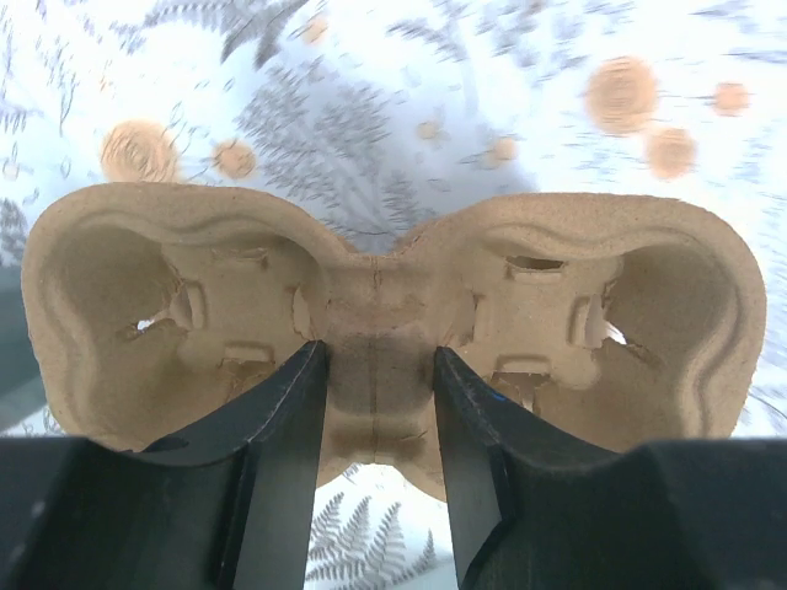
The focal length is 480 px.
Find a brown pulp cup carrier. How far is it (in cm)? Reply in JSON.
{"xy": [520, 282], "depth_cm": 16.1}
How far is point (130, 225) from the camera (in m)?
0.124
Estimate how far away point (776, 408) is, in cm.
28.3
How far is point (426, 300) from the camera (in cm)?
13.7
